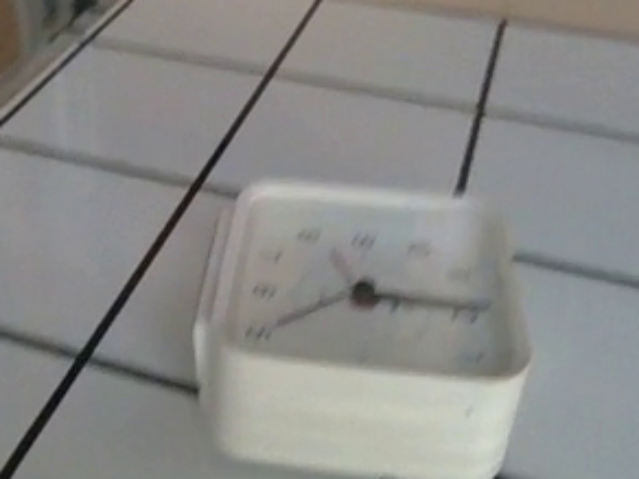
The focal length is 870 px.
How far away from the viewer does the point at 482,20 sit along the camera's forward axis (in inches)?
19.03

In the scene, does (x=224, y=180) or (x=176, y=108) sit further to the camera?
(x=176, y=108)

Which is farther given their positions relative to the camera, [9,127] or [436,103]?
[436,103]

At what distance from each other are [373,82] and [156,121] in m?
0.109

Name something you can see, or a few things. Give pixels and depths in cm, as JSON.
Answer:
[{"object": "small white square clock", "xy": [364, 333], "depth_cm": 24.5}]

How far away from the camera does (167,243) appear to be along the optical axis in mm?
318

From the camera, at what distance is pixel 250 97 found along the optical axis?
407mm

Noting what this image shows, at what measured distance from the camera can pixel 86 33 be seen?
44.8cm

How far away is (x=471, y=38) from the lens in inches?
18.37

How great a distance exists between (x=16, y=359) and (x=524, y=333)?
0.504 feet

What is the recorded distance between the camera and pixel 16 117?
1.243ft

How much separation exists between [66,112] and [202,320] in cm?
18.6

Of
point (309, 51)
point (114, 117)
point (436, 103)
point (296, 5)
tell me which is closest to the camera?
point (114, 117)

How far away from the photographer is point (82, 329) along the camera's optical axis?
0.924 ft

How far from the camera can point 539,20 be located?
0.483 m

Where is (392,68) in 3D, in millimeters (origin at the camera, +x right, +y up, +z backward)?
(35, 84, -436)

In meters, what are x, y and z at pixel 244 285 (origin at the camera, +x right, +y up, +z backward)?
(-0.023, -0.014, -0.256)

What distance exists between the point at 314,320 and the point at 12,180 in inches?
6.42
